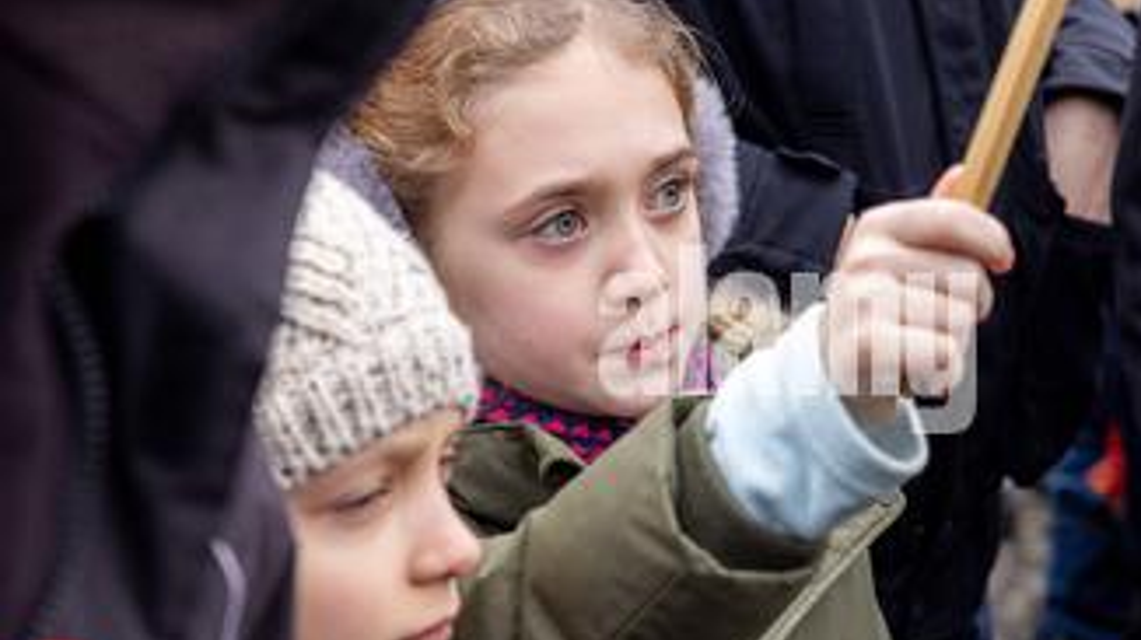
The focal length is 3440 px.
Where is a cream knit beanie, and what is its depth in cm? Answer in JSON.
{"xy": [355, 340], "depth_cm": 175.1}
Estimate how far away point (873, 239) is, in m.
1.708
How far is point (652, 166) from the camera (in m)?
2.174
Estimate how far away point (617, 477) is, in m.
1.809
